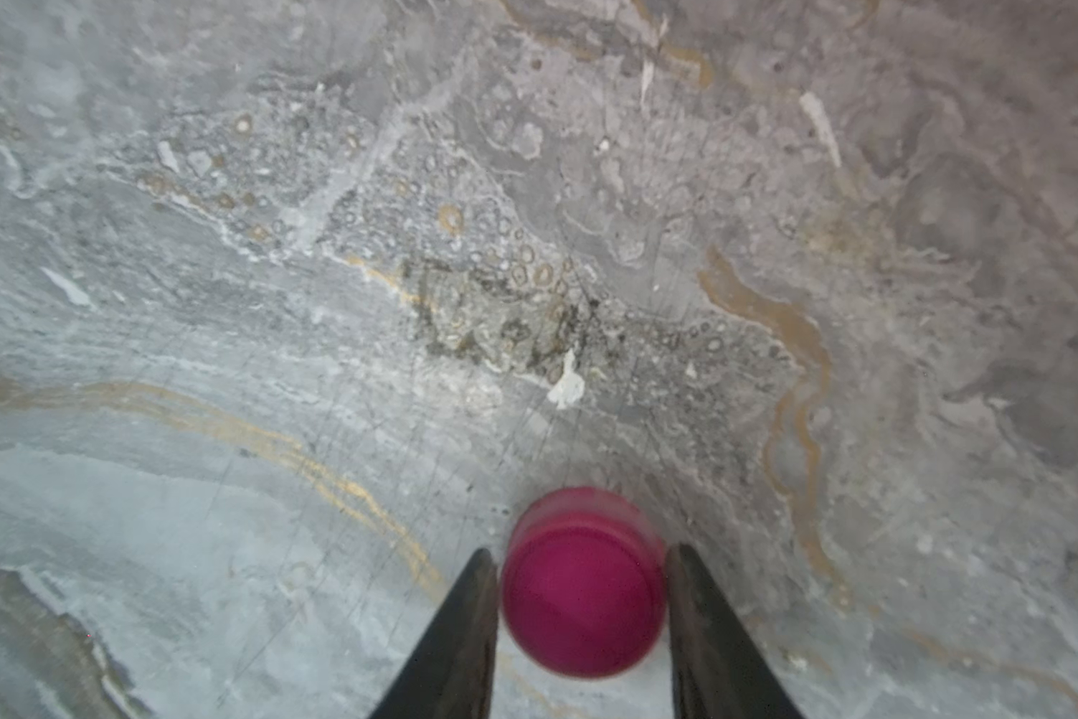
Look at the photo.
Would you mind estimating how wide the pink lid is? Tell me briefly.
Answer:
I'd put it at 30 millimetres.
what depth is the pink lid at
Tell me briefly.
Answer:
Looks like 86 millimetres.
